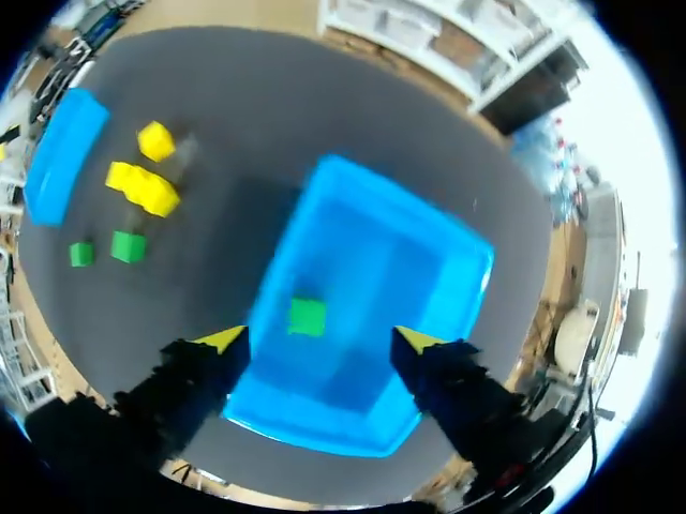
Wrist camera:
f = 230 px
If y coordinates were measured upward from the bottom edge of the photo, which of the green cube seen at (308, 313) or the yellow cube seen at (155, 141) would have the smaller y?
The green cube.

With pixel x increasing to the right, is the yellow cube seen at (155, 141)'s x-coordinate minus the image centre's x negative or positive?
Negative.

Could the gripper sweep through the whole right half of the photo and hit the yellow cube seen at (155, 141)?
No.

